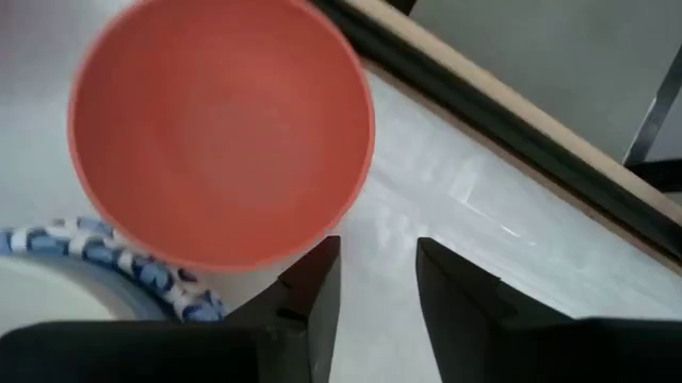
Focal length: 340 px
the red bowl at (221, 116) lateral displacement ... Left 9.3 centimetres
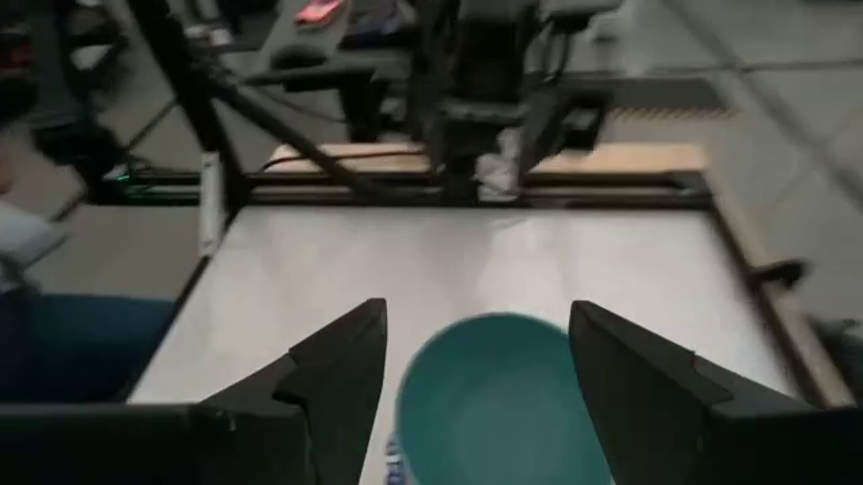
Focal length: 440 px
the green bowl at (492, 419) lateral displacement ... Right 3.4 centimetres
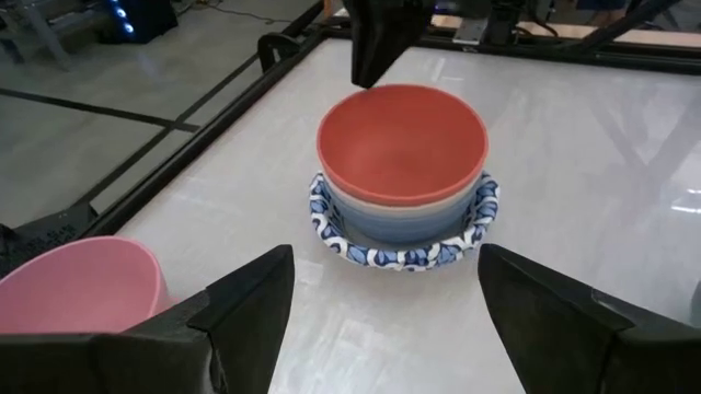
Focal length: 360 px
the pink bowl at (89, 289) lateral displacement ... Left 25.1 centimetres
